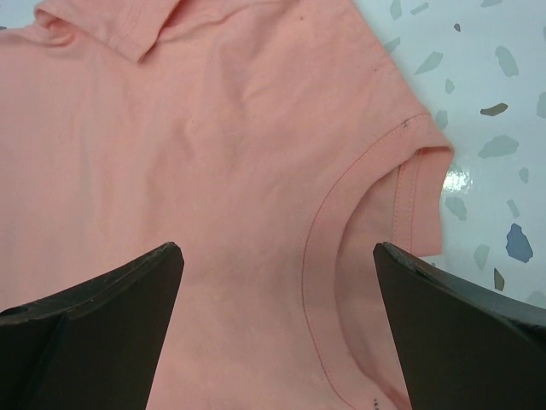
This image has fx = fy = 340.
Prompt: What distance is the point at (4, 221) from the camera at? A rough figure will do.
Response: 27 cm

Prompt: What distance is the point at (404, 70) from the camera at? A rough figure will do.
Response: 20 cm

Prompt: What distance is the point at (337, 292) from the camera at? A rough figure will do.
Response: 21 cm

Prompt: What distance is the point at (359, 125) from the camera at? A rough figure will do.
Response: 21 cm

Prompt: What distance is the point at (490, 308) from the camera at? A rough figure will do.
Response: 8 cm

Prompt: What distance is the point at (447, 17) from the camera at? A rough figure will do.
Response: 20 cm

